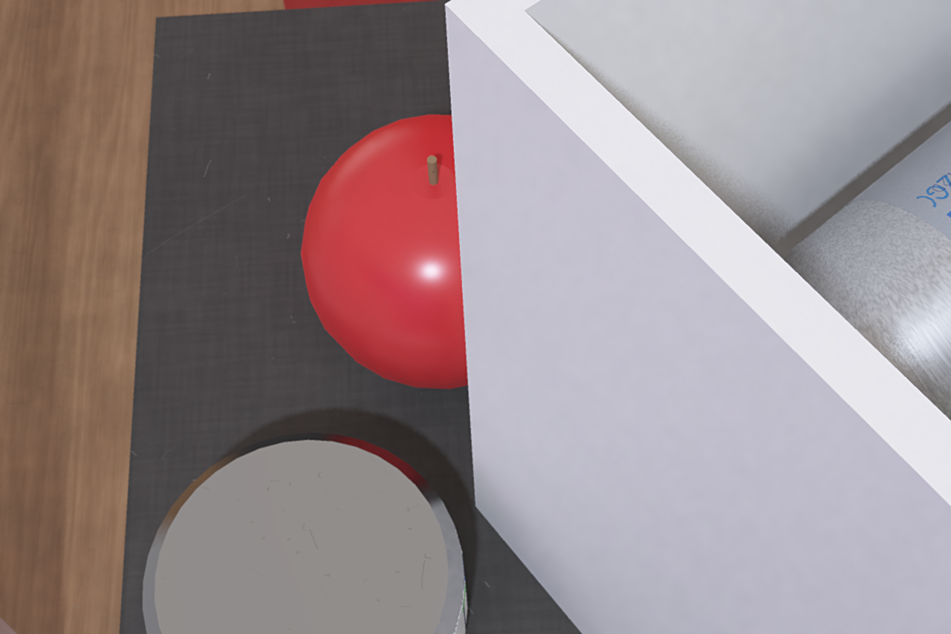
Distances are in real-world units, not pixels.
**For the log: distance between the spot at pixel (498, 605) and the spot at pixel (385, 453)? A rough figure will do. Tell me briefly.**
Close to 6 centimetres.

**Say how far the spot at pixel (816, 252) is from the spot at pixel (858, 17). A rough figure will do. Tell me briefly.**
Looks like 6 centimetres.

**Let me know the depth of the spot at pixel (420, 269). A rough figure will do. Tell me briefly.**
39 centimetres.

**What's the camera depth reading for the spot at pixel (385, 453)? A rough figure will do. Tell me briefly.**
The spot at pixel (385, 453) sits about 40 centimetres away.

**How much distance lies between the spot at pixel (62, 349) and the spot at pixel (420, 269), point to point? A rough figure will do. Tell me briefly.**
Around 112 centimetres, point to point.

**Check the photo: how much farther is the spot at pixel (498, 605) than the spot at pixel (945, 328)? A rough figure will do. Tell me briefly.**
By about 8 centimetres.

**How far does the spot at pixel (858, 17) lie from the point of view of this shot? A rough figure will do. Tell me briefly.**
33 centimetres, roughly.

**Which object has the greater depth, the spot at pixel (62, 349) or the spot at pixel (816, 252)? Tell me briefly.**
The spot at pixel (62, 349) sits farther back.

